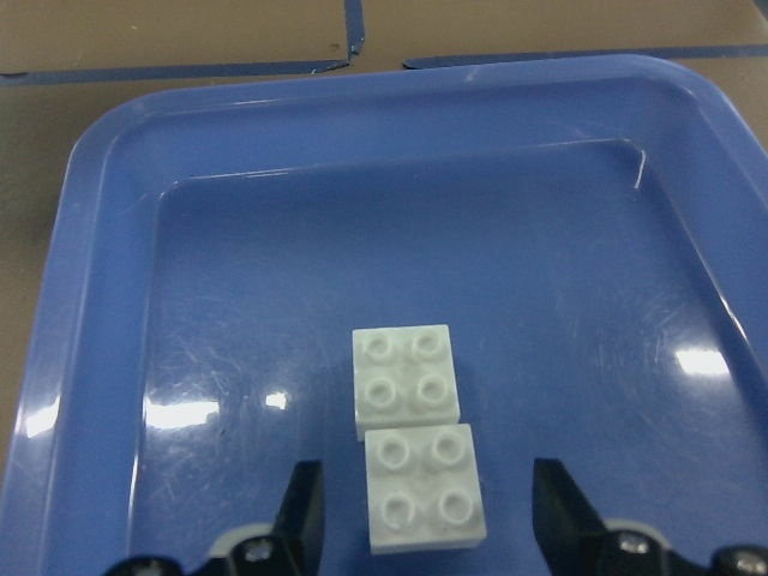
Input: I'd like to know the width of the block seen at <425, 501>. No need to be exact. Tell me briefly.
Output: The physical width of the block seen at <425, 501> comes out to 3 centimetres.
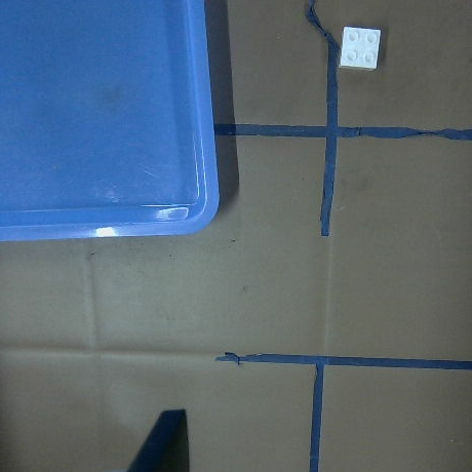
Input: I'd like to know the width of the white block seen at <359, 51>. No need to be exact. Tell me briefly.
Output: The physical width of the white block seen at <359, 51> comes out to 3 centimetres.
